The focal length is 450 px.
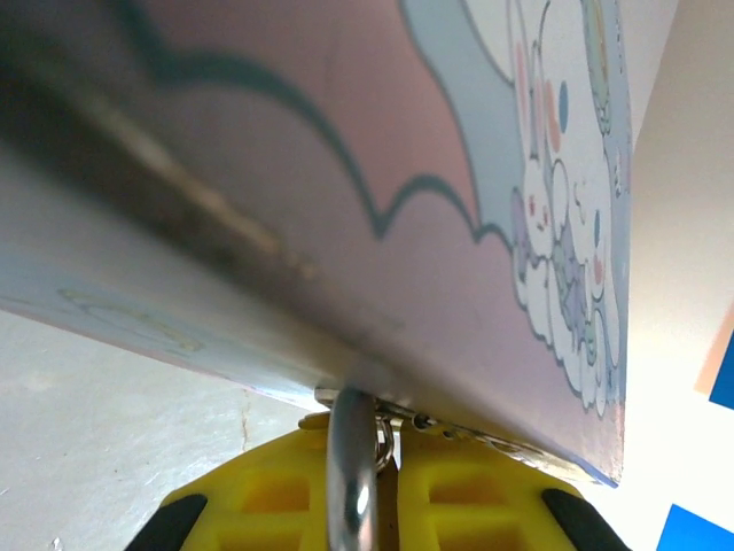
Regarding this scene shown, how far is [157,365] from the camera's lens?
0.132 metres

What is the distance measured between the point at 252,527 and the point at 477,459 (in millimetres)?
36

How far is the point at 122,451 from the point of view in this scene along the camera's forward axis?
0.131m

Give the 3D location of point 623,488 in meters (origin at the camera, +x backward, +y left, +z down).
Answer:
(-0.535, -0.307, 0.256)

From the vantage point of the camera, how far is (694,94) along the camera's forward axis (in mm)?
491

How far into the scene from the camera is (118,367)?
12.4 centimetres

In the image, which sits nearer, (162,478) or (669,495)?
(162,478)

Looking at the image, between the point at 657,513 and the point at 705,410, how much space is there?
5.33 inches

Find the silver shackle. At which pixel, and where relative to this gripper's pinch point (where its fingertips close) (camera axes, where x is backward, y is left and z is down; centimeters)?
(350, 482), offset (3.8, 0.4, -0.9)

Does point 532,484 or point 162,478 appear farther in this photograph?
point 162,478

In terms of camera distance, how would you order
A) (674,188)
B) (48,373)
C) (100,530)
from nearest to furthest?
(48,373) < (100,530) < (674,188)

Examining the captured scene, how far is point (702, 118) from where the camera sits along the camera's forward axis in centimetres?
48.6

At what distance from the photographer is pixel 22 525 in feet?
0.380

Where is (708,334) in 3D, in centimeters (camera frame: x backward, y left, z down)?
(-48.3, -36.9, 6.5)

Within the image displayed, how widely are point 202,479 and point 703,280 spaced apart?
57.2 cm

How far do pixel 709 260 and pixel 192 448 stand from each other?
0.547 m

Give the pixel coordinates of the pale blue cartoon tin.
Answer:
[459,171]

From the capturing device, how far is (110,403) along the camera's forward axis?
12.5 cm

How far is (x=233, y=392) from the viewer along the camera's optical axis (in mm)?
156
